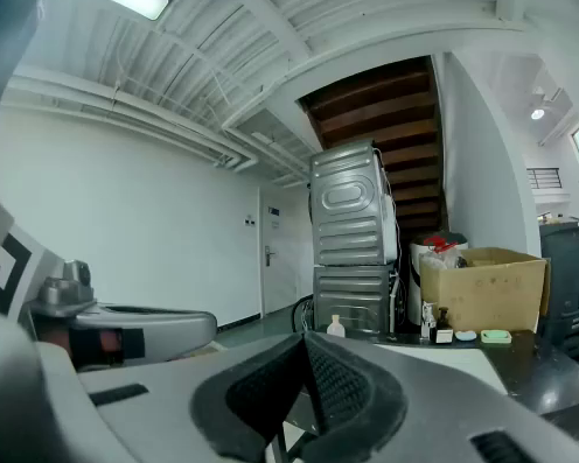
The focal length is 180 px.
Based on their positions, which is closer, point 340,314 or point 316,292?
point 340,314

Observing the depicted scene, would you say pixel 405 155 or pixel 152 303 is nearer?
pixel 152 303

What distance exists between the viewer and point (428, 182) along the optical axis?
5.782 feet

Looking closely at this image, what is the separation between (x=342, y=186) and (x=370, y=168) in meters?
0.213

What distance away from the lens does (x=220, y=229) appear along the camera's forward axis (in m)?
2.253

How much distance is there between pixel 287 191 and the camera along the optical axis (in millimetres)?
3511

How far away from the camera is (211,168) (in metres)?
2.257

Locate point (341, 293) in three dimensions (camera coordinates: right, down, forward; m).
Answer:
(0.330, 0.395, 1.052)

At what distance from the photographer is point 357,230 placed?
103.9 centimetres

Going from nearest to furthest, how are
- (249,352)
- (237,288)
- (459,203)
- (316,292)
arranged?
(249,352), (316,292), (459,203), (237,288)

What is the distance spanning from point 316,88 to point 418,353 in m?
1.923

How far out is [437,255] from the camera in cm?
74.8

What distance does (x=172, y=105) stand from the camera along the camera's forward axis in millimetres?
1568

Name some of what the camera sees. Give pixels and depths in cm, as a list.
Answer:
- bottle (335, 324): 66.9 cm

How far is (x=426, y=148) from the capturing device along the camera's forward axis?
149.3 cm

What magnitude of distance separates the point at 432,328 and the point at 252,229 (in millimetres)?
2496

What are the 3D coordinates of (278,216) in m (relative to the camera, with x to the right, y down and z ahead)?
(-0.202, -0.276, 3.192)

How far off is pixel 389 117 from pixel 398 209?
1256 millimetres
